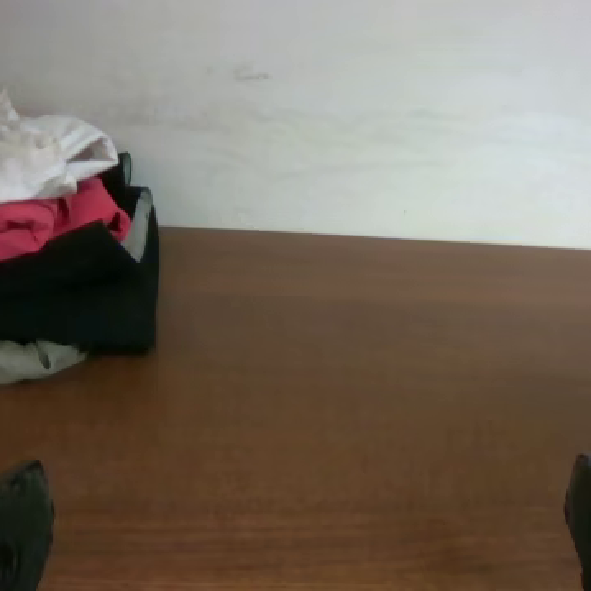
- left or right of the jaws: the dark cloth located at x=73, y=294
- That's left.
- Suppose you drive the end effector forward by 0.2m. Would you still come up short of the dark cloth located at x=73, y=294? Write 1 for yes and 0 for no.
- 1
